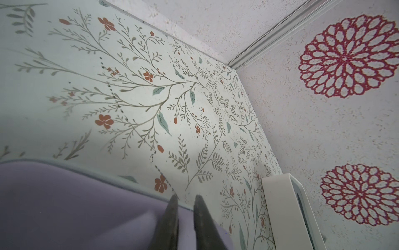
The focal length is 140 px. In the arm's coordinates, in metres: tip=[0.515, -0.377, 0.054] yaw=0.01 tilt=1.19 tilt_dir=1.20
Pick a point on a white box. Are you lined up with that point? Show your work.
White box: at (278, 207)
Spot straight below the gripper: (144, 207)
Offset right in the picture ≈ 0.283 m
Offset up in the picture ≈ 0.009 m
Picture right, in the arm's axes = (cos(yaw), sin(yaw)) = (cos(0.01), sin(0.01)) = (1.000, 0.010)
Picture up, in the arm's axes = (-sin(yaw), cos(yaw)) = (-0.010, 1.000)
Move = offset right · picture right + offset up · picture up = 0.283 · (1.000, 0.010) + 0.009 · (-0.010, 1.000) = (0.283, 0.012) m
Target = tip + move = (0.515, -0.377) + (0.283, 0.012) = (0.798, -0.365) m
Length of the move = √(0.283² + 0.012²) = 0.283 m
Lined up (within 0.02 m)? 0.283 ≥ 0.02, so no
